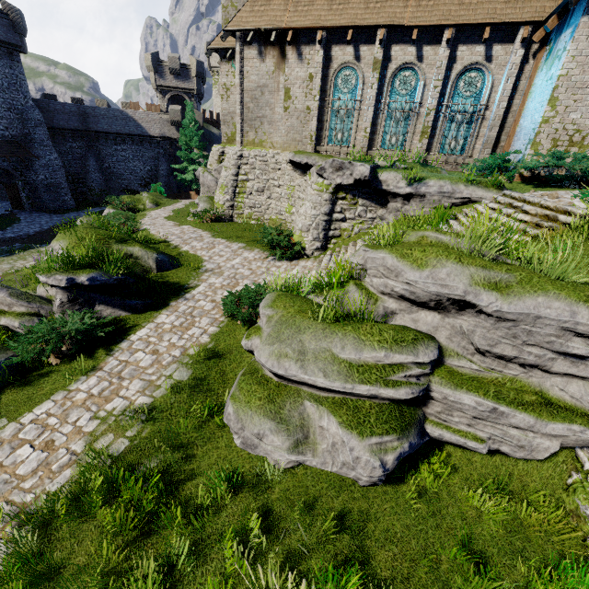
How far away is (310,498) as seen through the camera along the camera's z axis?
5.19 meters

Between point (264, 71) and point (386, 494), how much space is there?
2012 cm

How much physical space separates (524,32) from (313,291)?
15339 millimetres

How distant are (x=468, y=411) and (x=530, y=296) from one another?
216 centimetres

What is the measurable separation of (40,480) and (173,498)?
87.7 inches

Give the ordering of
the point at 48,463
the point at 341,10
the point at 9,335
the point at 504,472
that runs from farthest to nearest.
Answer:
the point at 341,10
the point at 9,335
the point at 504,472
the point at 48,463

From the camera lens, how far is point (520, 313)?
15.2ft

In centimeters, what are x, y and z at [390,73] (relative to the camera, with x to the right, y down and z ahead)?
(484, -1113, 1481)

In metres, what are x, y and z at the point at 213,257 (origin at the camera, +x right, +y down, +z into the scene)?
(-3.66, -1.67, 13.22)

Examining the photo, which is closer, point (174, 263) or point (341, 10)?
point (174, 263)

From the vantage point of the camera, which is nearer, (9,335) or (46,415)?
(46,415)

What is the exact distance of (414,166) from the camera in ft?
43.6

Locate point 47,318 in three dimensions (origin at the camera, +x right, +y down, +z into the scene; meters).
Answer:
(-6.94, 0.68, 8.27)

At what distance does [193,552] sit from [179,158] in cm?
4230

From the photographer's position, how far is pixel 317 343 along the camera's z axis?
16.4 feet

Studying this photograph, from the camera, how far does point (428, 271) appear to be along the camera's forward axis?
5262 millimetres

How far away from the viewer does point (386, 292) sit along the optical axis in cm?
591

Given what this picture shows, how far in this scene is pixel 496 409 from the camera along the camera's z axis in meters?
4.84

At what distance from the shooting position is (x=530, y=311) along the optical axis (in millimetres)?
4543

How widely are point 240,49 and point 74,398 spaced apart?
19014mm

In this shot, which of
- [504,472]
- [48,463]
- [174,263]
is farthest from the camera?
[174,263]

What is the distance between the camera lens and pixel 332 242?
13781mm
